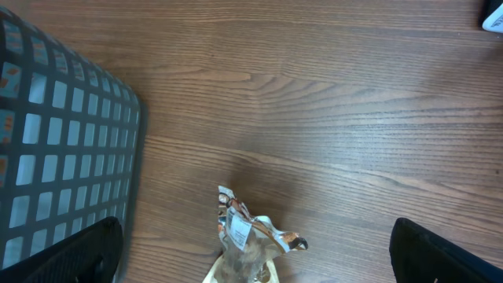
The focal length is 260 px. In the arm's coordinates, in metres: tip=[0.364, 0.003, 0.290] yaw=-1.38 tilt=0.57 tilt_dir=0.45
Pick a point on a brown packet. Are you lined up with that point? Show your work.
Brown packet: at (254, 242)
Going straight down, the gripper lands at: (284, 182)
Offset right in the image ≈ -0.032 m
Offset up in the image ≈ -0.066 m
Image right, in the arm's axes = (cos(yaw), sin(yaw)) = (cos(-1.38), sin(-1.38)) = (0.190, -0.982)
Image up, in the arm's axes = (-sin(yaw), cos(yaw)) = (0.982, 0.190)
Move = offset right · image right + offset up · image up = -0.032 · (0.190, -0.982) + (-0.066) · (0.982, 0.190) = (-0.071, 0.019) m
New position = tip + move = (0.364, 0.003) + (-0.071, 0.019) = (0.293, 0.022) m
Length of the move = √((-0.071)² + 0.019²) = 0.073 m
Lined up (within 0.02 m)? 0.073 ≥ 0.02, so no
